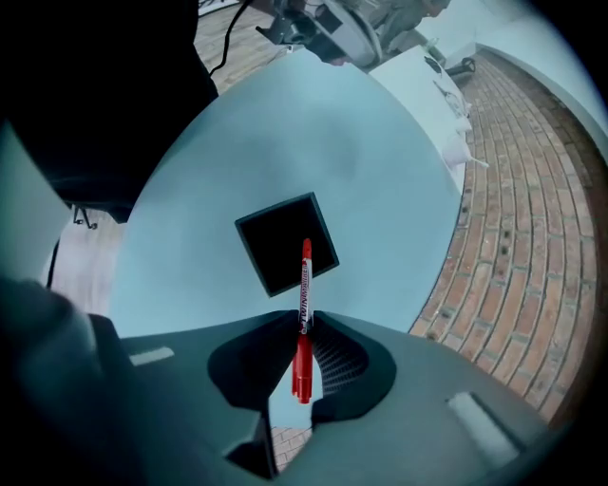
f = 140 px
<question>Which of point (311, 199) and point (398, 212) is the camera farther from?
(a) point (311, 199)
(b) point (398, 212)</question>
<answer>(b)</answer>
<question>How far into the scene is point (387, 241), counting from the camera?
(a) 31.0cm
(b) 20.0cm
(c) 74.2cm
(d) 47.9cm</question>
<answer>(a)</answer>
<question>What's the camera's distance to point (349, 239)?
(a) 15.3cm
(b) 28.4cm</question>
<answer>(b)</answer>
